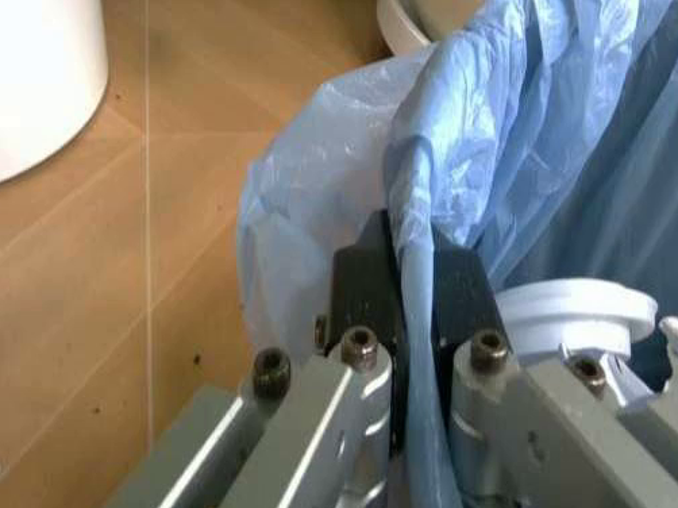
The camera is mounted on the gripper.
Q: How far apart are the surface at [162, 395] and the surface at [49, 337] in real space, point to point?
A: 11 cm.
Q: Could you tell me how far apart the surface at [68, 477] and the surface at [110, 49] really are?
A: 45 cm.
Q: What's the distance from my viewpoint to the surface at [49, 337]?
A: 42 cm.
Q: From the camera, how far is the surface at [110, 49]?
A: 63 cm.
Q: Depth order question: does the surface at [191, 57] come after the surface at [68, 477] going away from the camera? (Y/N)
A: Y.
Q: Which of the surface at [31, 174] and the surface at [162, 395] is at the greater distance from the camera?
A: The surface at [31, 174].
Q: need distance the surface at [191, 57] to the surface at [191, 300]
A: 33 cm.
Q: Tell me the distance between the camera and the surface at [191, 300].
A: 47 cm.
